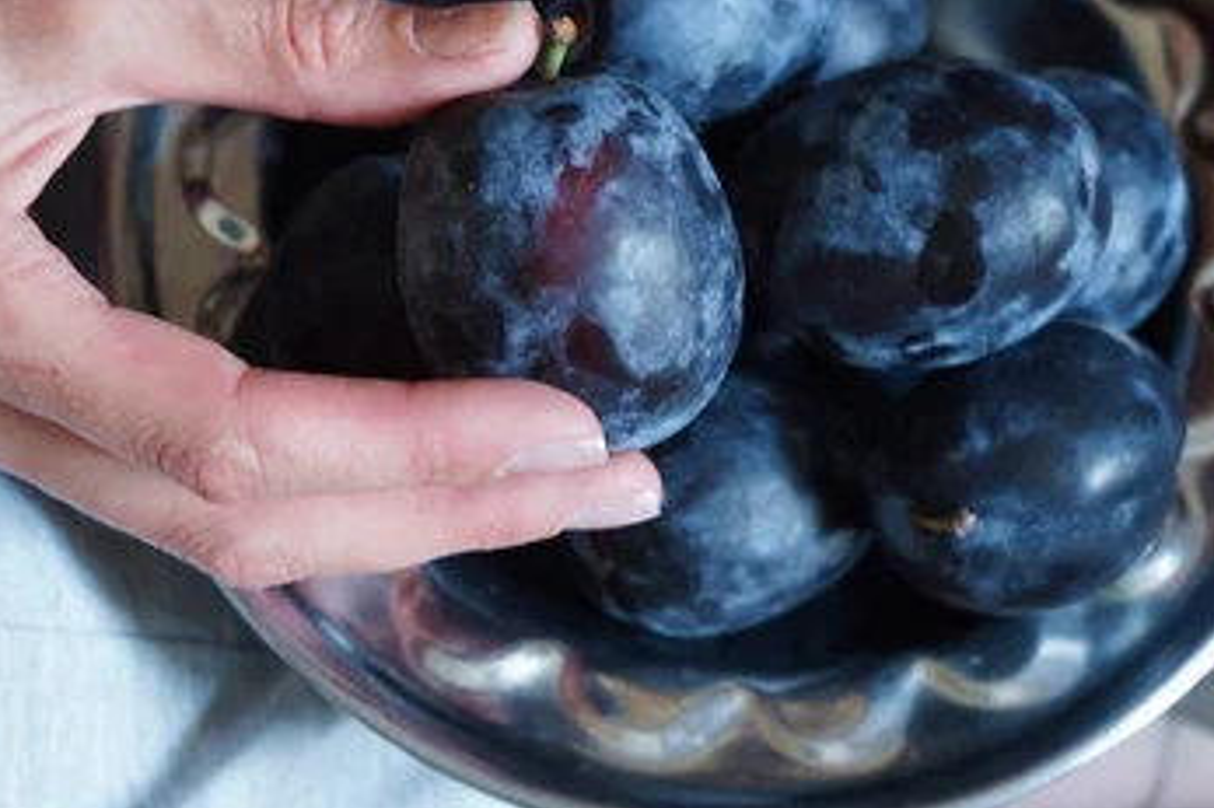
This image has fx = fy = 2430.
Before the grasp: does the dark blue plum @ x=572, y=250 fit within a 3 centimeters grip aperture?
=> no
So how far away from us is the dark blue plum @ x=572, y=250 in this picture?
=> The dark blue plum @ x=572, y=250 is at a depth of 0.305 meters.
